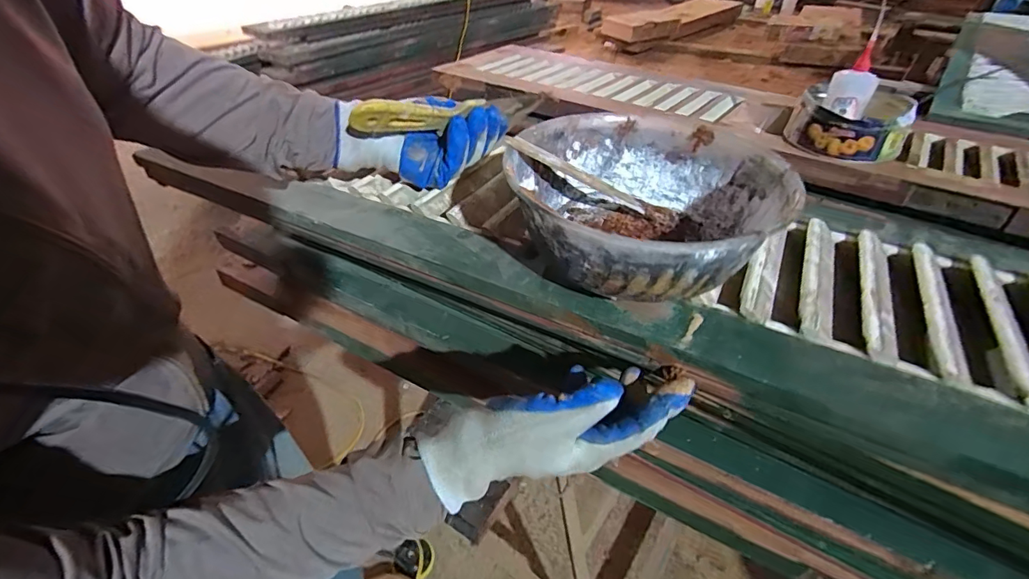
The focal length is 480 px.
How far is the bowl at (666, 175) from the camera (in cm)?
37.0
